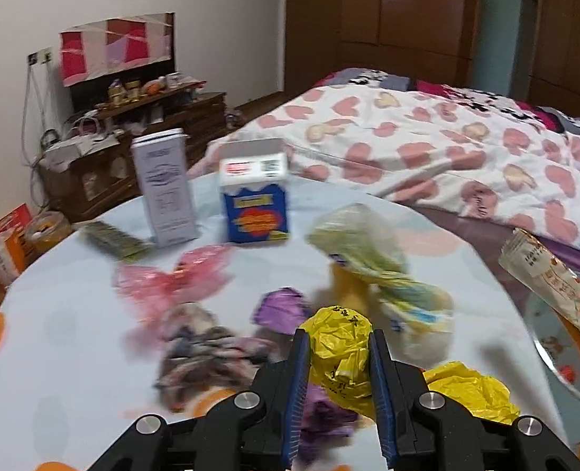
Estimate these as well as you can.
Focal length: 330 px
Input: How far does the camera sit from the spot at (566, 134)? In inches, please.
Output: 35.6 inches
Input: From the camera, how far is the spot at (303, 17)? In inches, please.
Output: 134.4 inches
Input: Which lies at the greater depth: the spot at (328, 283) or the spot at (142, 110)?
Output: The spot at (142, 110)
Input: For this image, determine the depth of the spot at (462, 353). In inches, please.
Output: 8.8 inches
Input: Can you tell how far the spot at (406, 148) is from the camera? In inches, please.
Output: 31.9 inches
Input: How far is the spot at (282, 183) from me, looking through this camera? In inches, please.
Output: 13.5 inches
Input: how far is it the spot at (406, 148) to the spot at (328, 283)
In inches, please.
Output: 24.9 inches
